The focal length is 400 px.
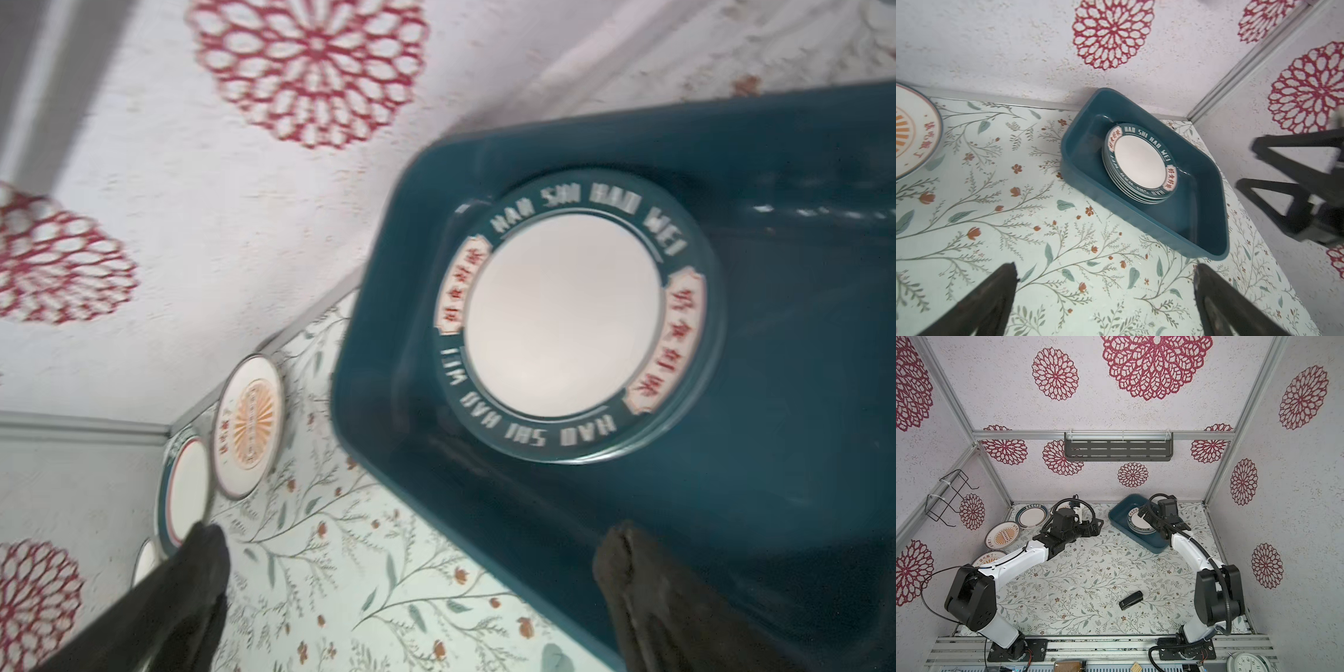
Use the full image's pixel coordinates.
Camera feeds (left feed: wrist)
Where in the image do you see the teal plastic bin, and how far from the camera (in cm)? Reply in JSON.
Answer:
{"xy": [840, 348], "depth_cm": 20.8}

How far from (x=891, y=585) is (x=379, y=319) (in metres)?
0.321

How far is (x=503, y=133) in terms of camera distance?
10.81 inches

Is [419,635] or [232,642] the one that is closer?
[419,635]

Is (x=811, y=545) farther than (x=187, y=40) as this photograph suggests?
No

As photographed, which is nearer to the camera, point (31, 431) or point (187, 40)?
point (187, 40)

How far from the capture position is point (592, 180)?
262 millimetres

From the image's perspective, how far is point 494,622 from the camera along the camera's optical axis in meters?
0.283

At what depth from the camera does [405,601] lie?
32.9cm

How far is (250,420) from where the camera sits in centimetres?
52.9

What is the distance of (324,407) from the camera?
448 millimetres

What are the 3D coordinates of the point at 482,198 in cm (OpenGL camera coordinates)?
(2.9, 11.5, -34.9)

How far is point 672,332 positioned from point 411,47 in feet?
0.910

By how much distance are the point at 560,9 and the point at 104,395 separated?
0.787 metres

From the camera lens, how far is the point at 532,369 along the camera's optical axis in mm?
265

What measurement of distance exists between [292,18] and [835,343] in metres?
0.380

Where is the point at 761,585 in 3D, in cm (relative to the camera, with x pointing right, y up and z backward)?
(15.3, -11.5, -20.7)

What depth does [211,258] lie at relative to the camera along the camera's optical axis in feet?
1.423
